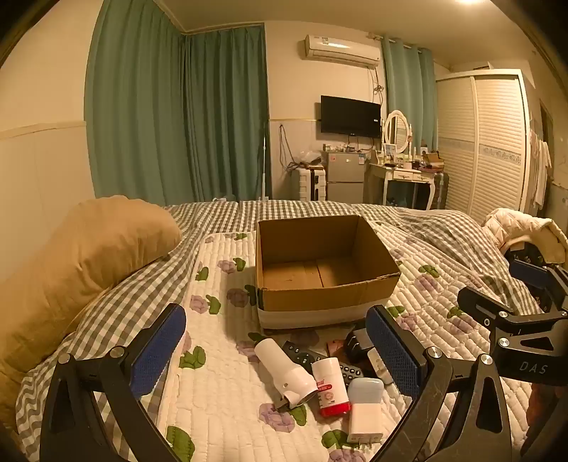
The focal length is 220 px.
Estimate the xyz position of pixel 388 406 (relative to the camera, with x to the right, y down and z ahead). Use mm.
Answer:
(152, 219, 204)

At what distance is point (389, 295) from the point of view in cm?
30.6

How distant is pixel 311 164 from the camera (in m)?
1.974

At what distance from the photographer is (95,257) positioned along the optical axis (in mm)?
227

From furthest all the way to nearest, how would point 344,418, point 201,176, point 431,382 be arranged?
1. point 201,176
2. point 344,418
3. point 431,382

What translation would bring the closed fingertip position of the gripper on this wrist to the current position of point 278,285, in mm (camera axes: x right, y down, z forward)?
(7, 49, 297)

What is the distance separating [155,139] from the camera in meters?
1.399

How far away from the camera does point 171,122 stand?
1673 mm

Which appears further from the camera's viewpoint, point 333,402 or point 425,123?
point 425,123

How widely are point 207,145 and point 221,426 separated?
2521 millimetres

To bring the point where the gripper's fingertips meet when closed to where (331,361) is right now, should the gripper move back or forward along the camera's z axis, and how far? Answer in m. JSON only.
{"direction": "forward", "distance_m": 0.106}

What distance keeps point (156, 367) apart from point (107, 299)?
247 millimetres

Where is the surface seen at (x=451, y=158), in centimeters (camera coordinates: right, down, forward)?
(214.0, -103.2, 186.5)

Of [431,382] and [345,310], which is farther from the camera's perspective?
[345,310]

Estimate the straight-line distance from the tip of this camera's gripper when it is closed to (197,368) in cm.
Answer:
15.4

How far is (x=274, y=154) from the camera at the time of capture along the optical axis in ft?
7.411

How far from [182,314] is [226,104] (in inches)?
99.59

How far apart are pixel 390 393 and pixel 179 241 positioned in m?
0.417

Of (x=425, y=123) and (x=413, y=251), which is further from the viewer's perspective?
(x=425, y=123)

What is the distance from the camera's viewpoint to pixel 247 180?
2.414 metres

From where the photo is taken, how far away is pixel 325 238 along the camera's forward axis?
0.458 meters

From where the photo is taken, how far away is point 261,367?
0.259m

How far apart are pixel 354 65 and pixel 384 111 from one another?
2.175ft

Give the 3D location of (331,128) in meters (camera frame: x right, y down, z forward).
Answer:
(0.603, -1.249, 2.090)

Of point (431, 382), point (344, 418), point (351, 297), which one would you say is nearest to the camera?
point (431, 382)

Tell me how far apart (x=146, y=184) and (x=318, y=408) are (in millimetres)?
1591

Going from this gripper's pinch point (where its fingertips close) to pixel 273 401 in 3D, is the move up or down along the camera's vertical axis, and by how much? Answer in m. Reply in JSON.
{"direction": "down", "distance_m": 0.153}
